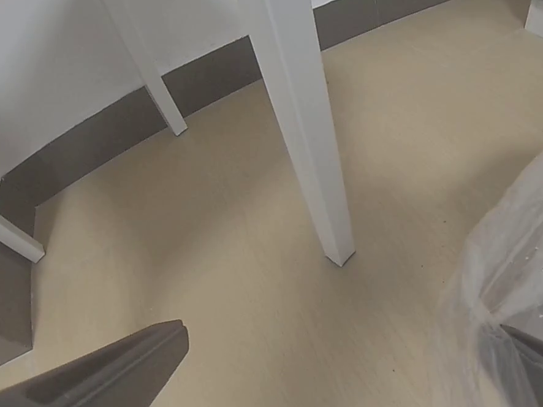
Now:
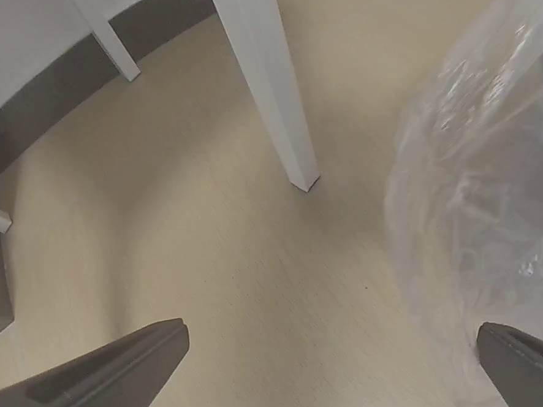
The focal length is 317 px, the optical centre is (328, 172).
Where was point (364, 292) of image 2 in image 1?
[391, 374]
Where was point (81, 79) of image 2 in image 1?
[130, 127]
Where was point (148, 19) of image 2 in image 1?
[199, 80]
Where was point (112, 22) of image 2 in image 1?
[164, 78]
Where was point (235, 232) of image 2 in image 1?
[265, 299]
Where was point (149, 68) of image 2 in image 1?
[196, 125]
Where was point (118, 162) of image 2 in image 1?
[157, 213]
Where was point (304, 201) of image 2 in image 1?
[337, 275]
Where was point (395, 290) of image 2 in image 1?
[423, 374]
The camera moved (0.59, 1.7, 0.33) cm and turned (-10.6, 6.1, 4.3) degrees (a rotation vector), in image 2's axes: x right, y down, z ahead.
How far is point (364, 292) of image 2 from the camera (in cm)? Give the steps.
Match in image 1: (391, 374)
Lens distortion: too large to triangulate
Depth ≈ 29.8 cm
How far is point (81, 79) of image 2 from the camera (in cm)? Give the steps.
Match in image 1: (130, 127)
Lens distortion: too large to triangulate
Depth ≈ 43.9 cm
